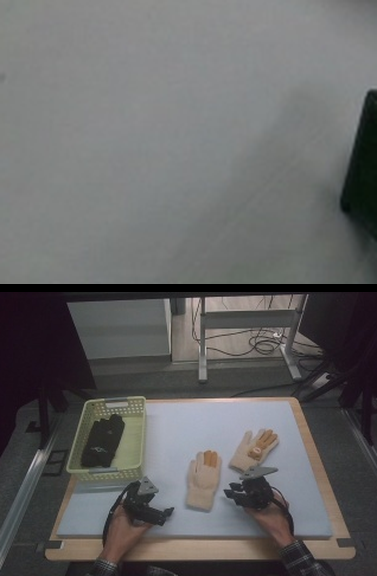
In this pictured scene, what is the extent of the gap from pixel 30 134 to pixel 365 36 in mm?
74

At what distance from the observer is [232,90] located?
0.11 m

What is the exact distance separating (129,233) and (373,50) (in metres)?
0.07

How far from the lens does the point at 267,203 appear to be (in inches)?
4.05

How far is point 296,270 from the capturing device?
0.10 metres

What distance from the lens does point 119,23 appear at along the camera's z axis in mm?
111

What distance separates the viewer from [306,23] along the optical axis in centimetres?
12.2

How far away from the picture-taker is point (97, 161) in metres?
0.10

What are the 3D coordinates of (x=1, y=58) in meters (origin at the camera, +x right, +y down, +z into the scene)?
(-0.037, -0.017, 0.101)

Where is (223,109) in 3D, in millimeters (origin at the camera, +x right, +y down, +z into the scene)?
(6, -6, 108)

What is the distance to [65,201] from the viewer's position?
0.09 metres

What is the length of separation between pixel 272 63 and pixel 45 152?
0.05m

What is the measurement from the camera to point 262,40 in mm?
117

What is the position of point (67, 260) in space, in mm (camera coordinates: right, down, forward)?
(-21, 20, 90)

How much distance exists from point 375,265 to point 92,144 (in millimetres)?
53

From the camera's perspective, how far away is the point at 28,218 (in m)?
0.09

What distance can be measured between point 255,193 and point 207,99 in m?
0.02

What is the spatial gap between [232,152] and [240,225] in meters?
0.01
